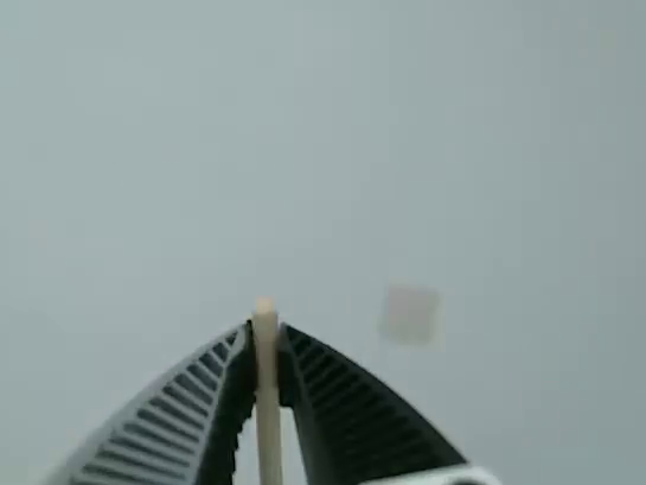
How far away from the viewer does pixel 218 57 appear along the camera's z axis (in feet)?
1.278

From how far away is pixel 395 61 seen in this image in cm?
40.1

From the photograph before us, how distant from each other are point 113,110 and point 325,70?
0.519ft

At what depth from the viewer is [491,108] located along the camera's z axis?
1.356 feet

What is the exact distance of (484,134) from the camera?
1.365 ft

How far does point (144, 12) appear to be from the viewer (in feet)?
1.259

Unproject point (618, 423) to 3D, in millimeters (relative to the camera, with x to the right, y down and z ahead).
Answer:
(247, 152, 465)

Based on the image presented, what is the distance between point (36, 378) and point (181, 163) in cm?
19.3

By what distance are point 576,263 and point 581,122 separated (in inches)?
4.34

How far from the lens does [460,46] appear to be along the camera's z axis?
404 mm

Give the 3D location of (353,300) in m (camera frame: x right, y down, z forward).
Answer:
(0.024, 0.045, 0.419)

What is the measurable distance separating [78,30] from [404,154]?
252 millimetres

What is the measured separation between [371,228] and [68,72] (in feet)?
0.811

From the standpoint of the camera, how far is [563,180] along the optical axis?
1.400ft

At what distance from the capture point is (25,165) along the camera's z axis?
373mm

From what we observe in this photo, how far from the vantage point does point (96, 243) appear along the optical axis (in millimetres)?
394

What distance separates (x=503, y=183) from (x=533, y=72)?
8.5 centimetres

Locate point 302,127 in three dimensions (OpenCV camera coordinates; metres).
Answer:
(-0.015, -0.086, 0.400)
